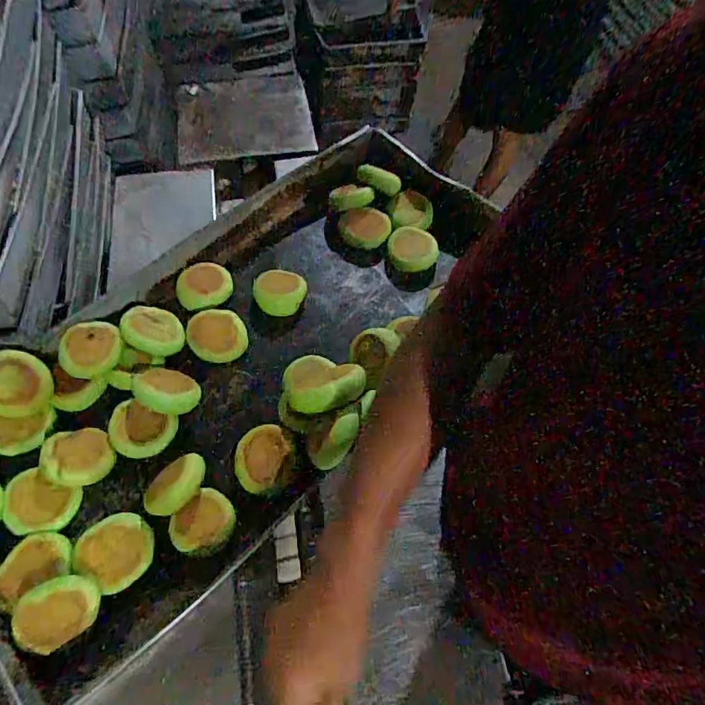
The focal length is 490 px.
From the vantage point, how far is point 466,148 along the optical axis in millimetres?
781

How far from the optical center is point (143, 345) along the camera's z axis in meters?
0.64

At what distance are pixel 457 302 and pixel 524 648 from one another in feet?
1.26

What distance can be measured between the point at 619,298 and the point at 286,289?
1.379ft

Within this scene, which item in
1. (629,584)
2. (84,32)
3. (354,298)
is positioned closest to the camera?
(629,584)

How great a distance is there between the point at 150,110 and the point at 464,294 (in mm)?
798

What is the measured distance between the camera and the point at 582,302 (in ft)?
1.80

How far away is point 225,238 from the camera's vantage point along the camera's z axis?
2.433 feet

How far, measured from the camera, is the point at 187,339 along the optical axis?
0.66 m

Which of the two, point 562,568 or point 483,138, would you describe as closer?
point 562,568

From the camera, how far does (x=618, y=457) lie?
54.1 cm

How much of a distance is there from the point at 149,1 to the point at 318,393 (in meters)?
0.75

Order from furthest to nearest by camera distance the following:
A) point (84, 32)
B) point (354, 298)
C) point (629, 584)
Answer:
point (84, 32) > point (354, 298) > point (629, 584)

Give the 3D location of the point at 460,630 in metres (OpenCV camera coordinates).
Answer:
(0.115, 0.297, 0.528)

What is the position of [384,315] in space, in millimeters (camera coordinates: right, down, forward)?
(47, -55, 720)

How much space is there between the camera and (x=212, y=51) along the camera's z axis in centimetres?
99.0

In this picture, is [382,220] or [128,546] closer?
[128,546]

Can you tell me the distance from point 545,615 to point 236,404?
43.1cm

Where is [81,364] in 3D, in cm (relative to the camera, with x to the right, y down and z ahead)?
(-34.1, 1.5, 62.0)

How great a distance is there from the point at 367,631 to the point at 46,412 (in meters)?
0.46

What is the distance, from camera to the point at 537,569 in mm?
537

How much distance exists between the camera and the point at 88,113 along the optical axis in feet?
3.10

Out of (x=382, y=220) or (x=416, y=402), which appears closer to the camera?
(x=416, y=402)
